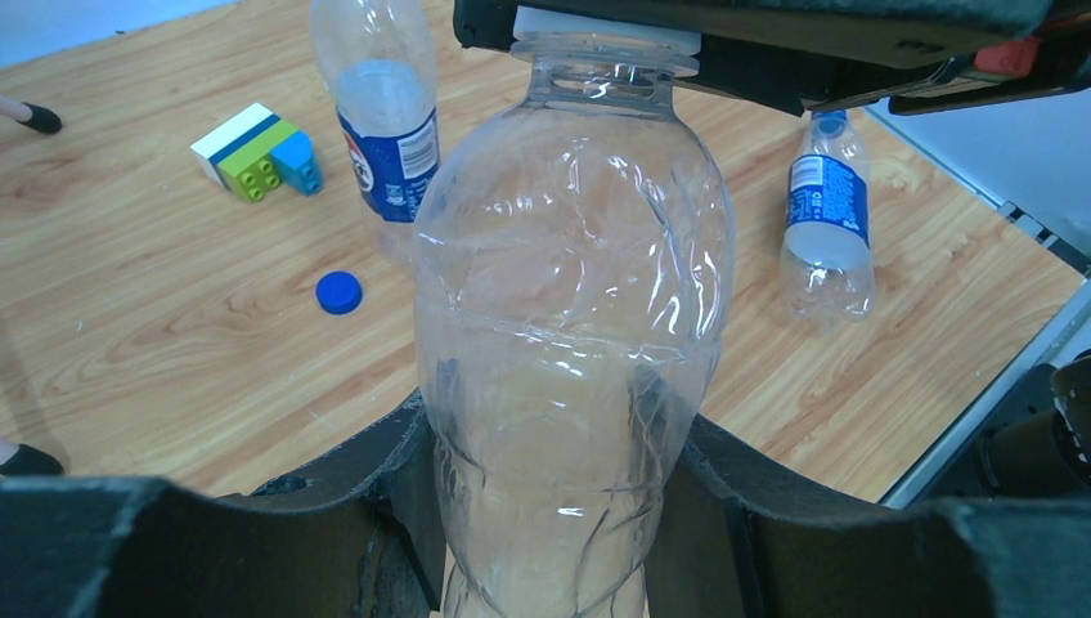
Split the photo with one vertical cut so the bottle at (574,243) and the dark blue cap at (339,290) land in different parts: is the bottle at (574,243) in the left or right part? Answer: right
Does the bottle at (574,243) sit sideways between the dark blue cap at (339,290) and the image's right edge? Answer: yes
Flicking between left and right images of a stereo camera here, which would appear to jump less: the dark blue cap at (339,290) or the bottle at (574,243)? Answer: the dark blue cap
